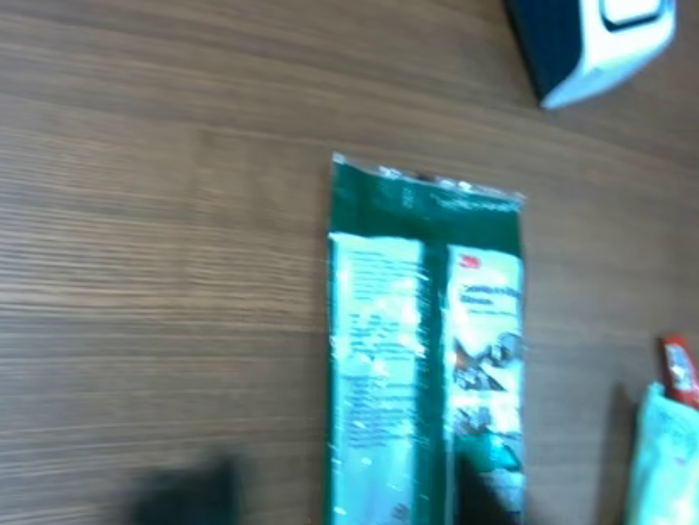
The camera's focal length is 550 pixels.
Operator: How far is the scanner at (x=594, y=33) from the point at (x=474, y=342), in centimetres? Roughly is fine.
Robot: 20 cm
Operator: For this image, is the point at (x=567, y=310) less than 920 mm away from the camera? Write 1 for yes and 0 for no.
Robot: 1
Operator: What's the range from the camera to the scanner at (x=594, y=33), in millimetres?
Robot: 337 mm
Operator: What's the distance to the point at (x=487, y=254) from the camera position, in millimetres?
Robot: 337 mm
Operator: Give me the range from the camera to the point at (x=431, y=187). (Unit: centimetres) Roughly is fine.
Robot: 34 cm
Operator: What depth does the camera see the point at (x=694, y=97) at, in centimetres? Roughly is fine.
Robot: 47 cm
